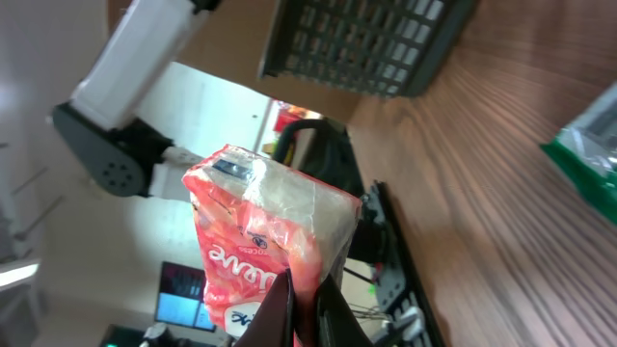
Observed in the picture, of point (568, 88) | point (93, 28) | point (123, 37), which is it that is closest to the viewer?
point (568, 88)

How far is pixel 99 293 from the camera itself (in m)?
3.66

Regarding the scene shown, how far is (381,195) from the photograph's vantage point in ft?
1.78

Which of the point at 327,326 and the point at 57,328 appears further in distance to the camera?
the point at 57,328

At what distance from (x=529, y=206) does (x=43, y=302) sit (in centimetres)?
501.2

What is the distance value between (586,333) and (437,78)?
0.40 metres

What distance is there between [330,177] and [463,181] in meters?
1.59

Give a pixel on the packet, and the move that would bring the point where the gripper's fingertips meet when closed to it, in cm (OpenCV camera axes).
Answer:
(258, 236), offset (-1.3, -1.6, -0.5)

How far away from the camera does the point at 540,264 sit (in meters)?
0.26

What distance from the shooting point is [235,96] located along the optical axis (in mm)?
2398

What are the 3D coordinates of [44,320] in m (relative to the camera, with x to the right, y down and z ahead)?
(-3.203, 1.819, 3.810)

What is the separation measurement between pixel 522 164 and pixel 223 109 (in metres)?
2.36

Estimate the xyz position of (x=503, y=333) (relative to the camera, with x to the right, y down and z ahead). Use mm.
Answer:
(173, 140, 270)

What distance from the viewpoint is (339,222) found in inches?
3.39

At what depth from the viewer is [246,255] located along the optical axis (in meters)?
0.10

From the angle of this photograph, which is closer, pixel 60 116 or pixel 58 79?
pixel 60 116

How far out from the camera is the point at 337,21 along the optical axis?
0.47 metres

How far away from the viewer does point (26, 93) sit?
8.249 ft
